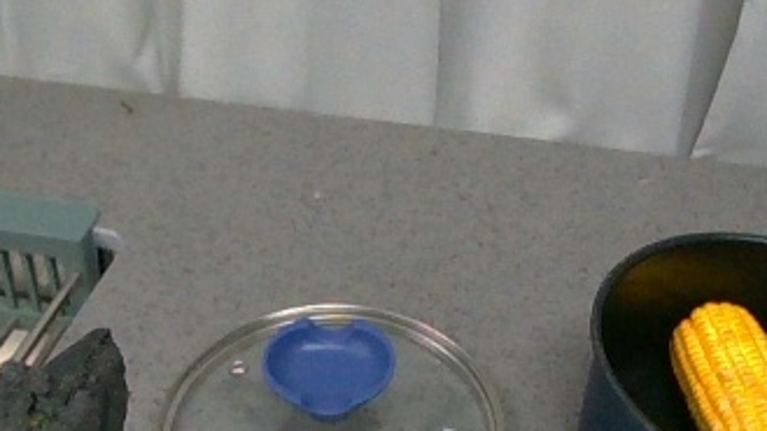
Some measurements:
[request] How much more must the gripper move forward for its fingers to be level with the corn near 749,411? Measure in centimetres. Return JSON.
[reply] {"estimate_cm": 22.4}
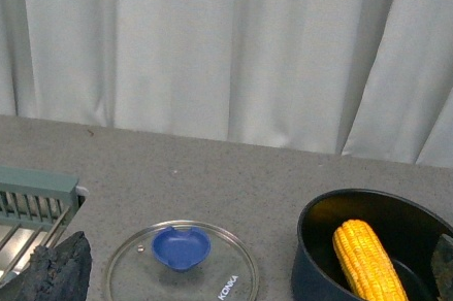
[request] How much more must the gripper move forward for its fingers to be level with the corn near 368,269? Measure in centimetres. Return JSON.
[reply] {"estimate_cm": 22.0}
